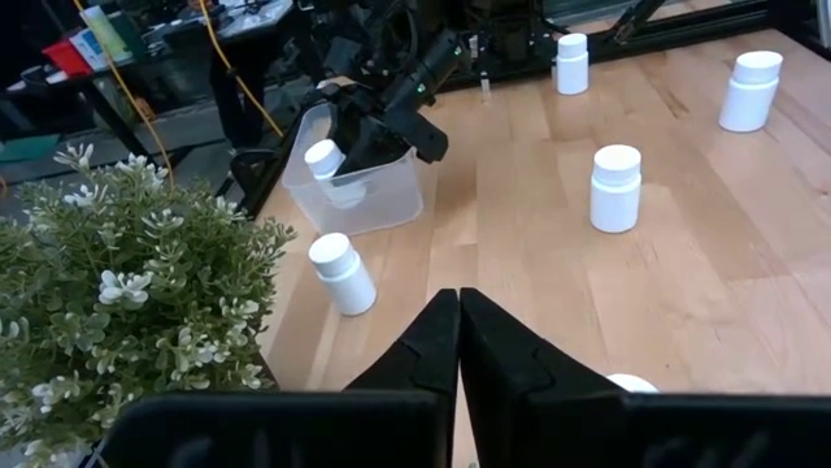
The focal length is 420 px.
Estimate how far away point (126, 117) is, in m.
2.813
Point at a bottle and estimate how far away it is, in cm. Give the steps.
Location: (616, 177)
Opposite edges: (616, 144), (616, 232)
Size in the image = 232 − 144 = 88 px
Actual size ≈ 7.7 cm
Distance = focal length × actual size / size in the image = 420 × 7.7 / 88 = 36.8 cm
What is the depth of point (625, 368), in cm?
28.6
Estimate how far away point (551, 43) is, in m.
0.631
